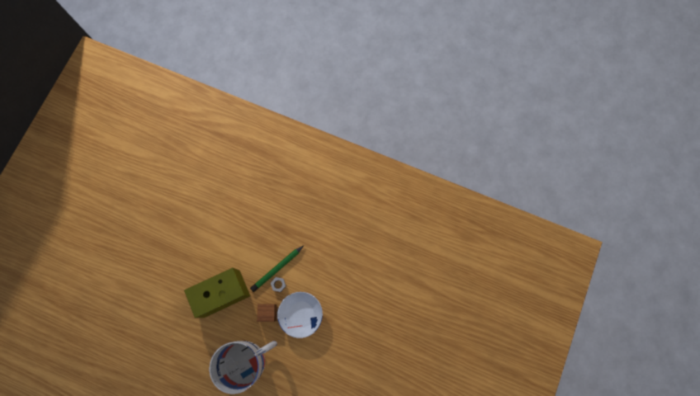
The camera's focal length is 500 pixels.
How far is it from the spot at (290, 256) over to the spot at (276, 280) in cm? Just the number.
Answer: 5.3
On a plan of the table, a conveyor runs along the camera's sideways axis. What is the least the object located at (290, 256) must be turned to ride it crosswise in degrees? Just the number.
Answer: 48
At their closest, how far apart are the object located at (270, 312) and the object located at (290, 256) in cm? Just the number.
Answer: 2.6
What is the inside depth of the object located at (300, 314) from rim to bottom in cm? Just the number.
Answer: 2.1
